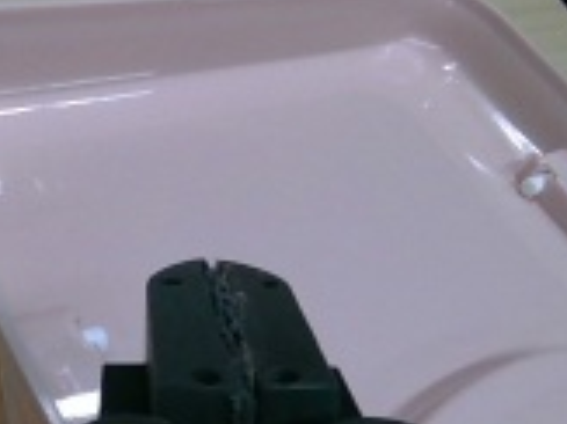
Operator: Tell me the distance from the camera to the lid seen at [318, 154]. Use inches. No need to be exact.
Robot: 10 inches
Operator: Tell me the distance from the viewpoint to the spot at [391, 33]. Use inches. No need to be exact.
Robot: 11 inches
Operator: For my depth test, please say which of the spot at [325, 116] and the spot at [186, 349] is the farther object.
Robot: the spot at [325, 116]
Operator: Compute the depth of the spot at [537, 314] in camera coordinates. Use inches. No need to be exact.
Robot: 9 inches
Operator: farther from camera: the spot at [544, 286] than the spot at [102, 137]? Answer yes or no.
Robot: yes
